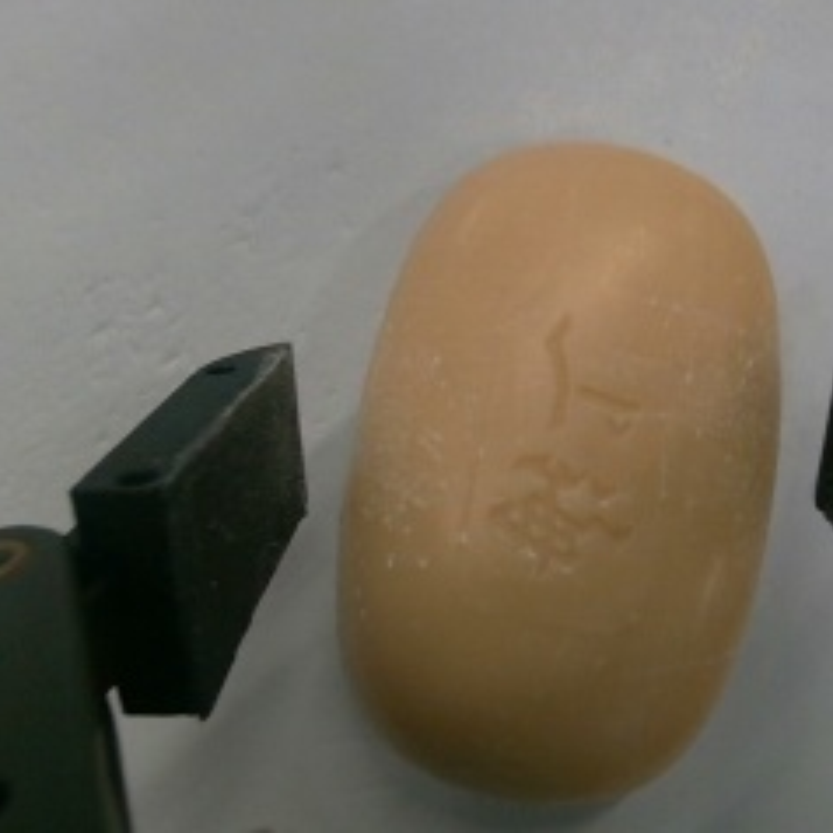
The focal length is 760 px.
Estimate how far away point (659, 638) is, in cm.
9.6
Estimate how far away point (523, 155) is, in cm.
10.2
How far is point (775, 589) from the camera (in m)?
0.124
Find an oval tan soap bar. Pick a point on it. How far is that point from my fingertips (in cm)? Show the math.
Where the fingertips would meet: pixel (548, 380), depth ≈ 10.8 cm
Oval tan soap bar: pixel (558, 498), depth ≈ 9.5 cm
Forward = object depth - fingertip depth = 9.5 - 10.8 = -1.3 cm
Right of the fingertips ≈ 0.1 cm
Down from the fingertips ≈ 1.5 cm
Distance = sqrt(forward^2 + right^2 + down^2) = sqrt((-1.3)^2 + 0.1^2 + 1.5^2) = 2.0 cm
